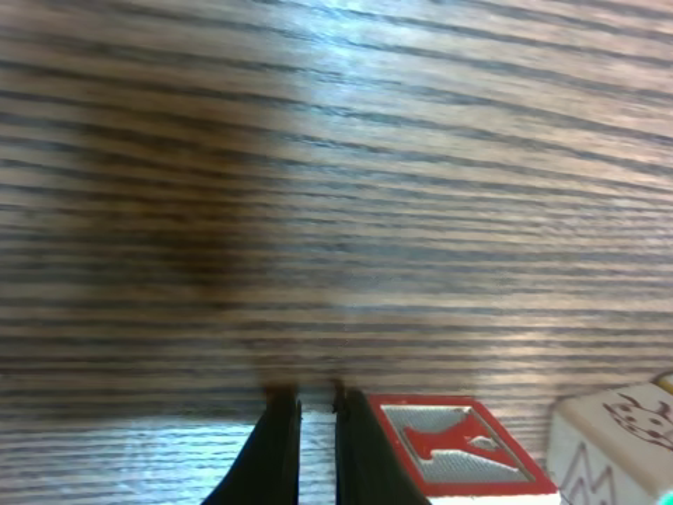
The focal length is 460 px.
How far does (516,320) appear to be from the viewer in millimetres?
106

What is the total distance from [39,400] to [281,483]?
0.179ft

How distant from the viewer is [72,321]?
82 millimetres

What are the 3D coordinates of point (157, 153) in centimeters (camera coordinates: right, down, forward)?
(-3.1, -1.7, 7.7)

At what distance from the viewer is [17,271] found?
7.7 centimetres

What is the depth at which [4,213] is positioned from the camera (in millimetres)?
74

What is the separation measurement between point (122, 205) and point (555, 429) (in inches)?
4.49

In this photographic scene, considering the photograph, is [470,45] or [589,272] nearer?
[470,45]

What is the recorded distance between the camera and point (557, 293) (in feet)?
0.35

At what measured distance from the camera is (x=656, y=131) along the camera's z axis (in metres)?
0.10

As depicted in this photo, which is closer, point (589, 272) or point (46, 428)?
point (46, 428)

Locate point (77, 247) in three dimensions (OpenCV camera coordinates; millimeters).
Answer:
(-46, -1, 78)

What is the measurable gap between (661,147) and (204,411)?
0.11m

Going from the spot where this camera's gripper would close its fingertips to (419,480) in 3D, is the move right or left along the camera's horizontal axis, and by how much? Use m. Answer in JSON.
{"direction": "right", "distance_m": 0.020}

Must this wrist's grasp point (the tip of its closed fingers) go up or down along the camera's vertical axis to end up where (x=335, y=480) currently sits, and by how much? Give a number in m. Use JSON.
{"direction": "down", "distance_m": 0.020}

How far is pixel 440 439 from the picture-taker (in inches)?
3.60

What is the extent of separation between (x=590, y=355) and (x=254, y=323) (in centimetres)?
8.4

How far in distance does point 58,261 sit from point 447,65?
0.260 ft

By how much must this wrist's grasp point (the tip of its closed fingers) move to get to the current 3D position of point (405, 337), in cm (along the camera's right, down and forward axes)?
(2.1, -1.5, 0.5)

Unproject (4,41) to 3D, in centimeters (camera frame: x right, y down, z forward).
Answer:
(-5.1, -3.3, 6.7)

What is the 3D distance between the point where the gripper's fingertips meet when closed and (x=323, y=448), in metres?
0.01

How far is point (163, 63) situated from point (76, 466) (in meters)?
0.08

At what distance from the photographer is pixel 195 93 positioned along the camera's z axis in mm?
76

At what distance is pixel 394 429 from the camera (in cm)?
9.2

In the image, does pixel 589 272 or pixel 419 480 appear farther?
pixel 589 272
